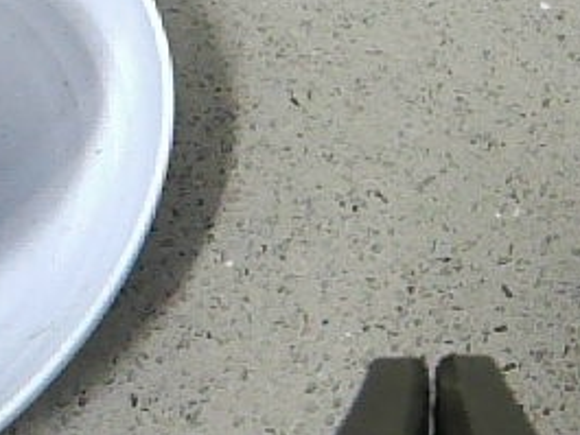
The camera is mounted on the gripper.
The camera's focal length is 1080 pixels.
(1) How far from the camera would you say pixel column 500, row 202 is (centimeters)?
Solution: 30.7 centimeters
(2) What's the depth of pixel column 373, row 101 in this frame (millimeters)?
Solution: 327 millimeters
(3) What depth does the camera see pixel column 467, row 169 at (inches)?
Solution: 12.3 inches
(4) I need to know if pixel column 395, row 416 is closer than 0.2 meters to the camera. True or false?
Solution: true
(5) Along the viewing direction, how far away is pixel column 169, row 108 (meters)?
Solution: 0.306 meters
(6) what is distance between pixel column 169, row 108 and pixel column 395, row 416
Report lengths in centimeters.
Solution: 21.6 centimeters
